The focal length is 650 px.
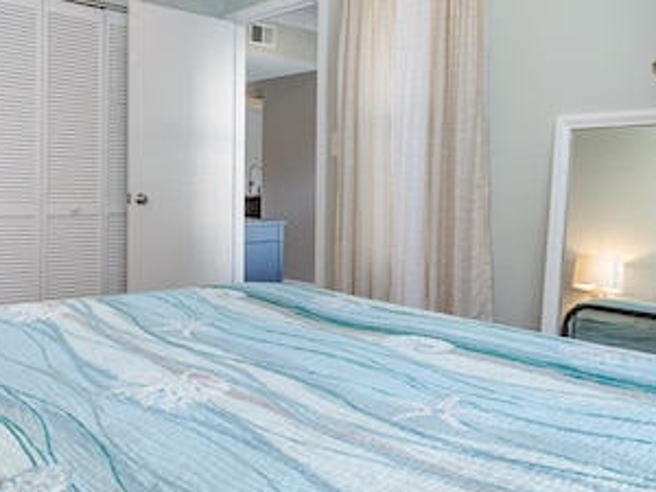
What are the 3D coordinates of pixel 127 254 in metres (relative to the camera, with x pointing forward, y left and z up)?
(3.81, 1.21, -0.05)

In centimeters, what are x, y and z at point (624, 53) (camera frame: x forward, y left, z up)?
(270, -112, 76)

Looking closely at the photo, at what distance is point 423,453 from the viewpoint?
80 cm

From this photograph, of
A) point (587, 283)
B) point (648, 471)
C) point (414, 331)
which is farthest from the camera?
point (587, 283)

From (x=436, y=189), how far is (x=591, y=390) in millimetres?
2162

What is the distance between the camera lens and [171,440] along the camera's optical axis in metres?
0.79

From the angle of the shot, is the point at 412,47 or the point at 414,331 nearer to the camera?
the point at 414,331

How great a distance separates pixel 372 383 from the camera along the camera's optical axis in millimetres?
1062

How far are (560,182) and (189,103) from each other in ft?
7.19

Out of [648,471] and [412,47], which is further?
[412,47]

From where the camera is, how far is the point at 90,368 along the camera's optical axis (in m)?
1.07

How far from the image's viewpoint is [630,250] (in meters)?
2.62

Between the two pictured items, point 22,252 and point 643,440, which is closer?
point 643,440

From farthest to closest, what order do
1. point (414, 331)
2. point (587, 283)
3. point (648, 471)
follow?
point (587, 283) > point (414, 331) > point (648, 471)

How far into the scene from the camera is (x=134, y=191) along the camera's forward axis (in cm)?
372

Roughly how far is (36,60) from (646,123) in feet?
9.60

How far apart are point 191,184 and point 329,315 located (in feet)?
8.70

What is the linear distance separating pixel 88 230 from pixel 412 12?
7.09 ft

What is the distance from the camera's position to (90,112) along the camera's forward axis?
3645mm

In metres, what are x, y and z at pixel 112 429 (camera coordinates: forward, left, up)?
(0.81, 0.27, -0.23)

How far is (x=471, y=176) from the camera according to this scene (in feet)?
10.1

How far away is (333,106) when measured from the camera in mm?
3722

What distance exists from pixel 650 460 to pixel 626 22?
2.31 m
